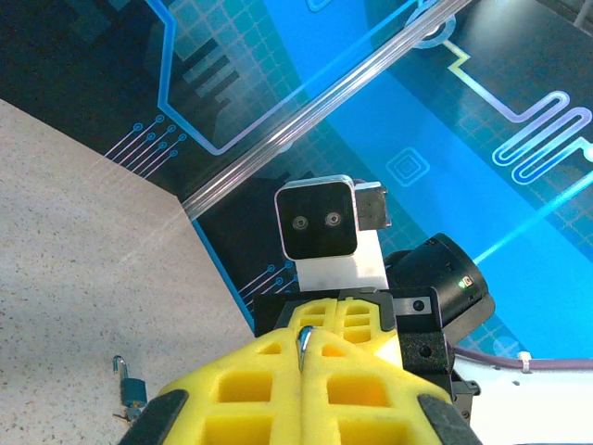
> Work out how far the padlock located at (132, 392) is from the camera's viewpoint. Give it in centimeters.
34.9 cm
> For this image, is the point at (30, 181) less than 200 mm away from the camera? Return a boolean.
false
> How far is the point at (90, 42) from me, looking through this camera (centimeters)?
51.7 cm
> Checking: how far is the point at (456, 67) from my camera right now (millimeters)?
827 mm
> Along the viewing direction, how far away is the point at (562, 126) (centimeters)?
72.1 cm
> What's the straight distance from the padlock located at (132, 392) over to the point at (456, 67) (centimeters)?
88.5 cm
